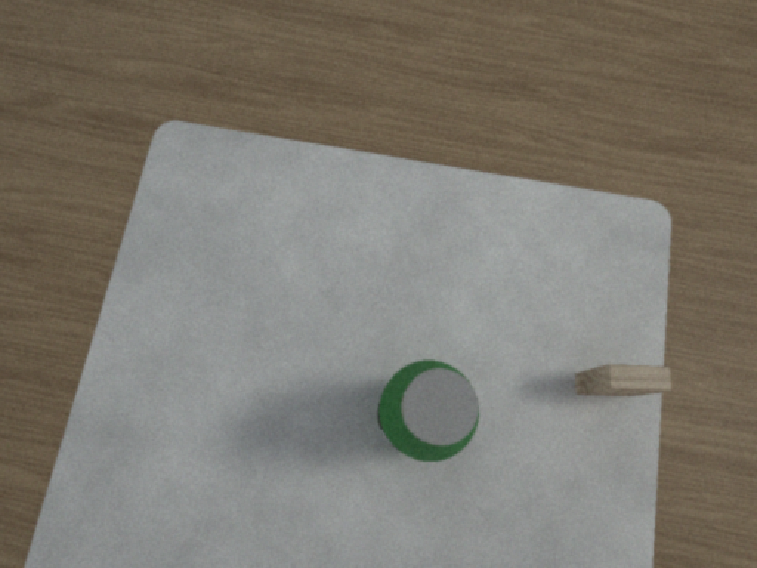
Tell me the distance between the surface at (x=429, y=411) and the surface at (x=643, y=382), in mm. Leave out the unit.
160

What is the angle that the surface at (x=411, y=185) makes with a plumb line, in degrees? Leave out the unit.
90

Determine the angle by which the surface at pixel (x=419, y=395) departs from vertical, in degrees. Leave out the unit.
90

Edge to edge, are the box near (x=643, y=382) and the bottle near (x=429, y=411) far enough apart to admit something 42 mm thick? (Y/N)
Y

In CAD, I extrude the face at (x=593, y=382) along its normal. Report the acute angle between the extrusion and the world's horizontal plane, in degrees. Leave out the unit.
0

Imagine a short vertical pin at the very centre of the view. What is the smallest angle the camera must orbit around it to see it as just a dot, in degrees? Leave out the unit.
14

